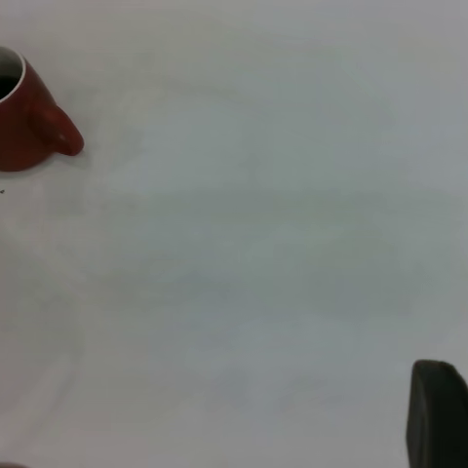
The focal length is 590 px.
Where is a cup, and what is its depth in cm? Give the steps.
Position in the image: (5, 121)
Opposite edges: (22, 56), (22, 170)
Apparent size = 170 - 56 = 114 px
Actual size ≈ 11.0 cm
Distance = focal length * actual size / apparent size = 590 * 11.0 / 114 = 56.9 cm
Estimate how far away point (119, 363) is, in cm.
48.6
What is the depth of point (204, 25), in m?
0.678
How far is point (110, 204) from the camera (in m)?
0.562
